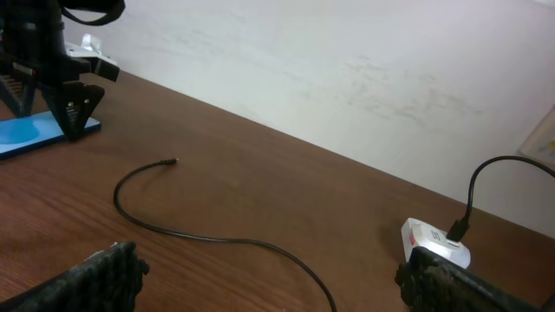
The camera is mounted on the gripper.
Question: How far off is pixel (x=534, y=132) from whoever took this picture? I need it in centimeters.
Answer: 51 centimeters

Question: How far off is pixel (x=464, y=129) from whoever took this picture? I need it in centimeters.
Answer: 55 centimeters

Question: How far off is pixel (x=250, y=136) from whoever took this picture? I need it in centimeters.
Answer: 58 centimeters

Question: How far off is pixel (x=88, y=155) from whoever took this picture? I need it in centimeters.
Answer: 38 centimeters

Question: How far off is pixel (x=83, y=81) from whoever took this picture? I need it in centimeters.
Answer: 58 centimeters

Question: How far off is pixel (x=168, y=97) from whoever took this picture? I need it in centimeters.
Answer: 63 centimeters

